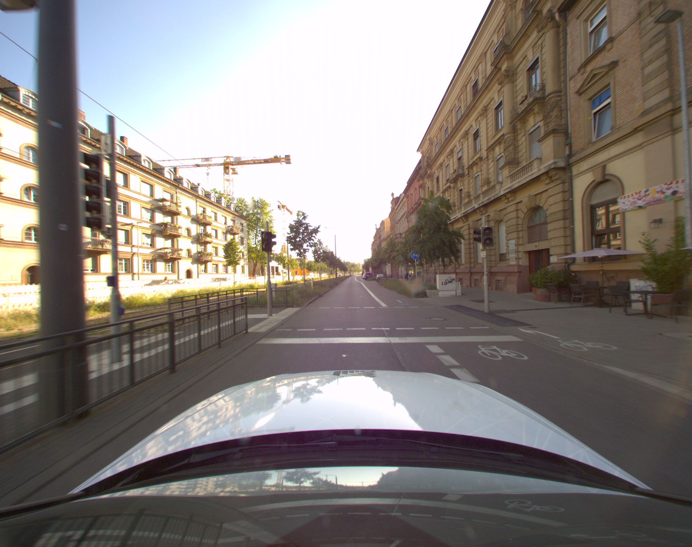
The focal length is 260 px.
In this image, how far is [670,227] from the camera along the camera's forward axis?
8150mm

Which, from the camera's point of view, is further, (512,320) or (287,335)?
(512,320)

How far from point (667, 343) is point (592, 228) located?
814 centimetres

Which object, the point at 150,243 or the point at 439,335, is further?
the point at 150,243

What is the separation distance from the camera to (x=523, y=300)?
12.8 metres

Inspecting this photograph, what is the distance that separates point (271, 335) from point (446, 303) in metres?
9.43

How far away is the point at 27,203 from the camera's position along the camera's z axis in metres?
20.3

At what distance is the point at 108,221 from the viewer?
2620 centimetres

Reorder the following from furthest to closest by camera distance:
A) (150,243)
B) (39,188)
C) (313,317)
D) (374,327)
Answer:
(150,243)
(313,317)
(374,327)
(39,188)

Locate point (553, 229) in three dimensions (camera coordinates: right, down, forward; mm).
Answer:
(10122, -2081, 12970)

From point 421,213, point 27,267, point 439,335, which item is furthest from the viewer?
point 27,267

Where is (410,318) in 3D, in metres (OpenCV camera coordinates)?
(2.06, 1.59, 8.96)

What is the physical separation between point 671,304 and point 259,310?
13412 millimetres

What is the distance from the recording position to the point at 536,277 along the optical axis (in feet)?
39.0

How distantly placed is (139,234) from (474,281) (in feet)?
121

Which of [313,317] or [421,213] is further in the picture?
[421,213]

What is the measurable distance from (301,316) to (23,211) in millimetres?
26380

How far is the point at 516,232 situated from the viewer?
624 inches

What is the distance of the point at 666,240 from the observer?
27.0ft

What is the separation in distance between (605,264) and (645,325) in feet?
16.5

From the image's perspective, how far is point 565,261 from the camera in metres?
12.3

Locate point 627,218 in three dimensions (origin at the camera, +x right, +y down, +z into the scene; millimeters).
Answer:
(10224, -1966, 9581)

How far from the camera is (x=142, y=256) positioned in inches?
1223
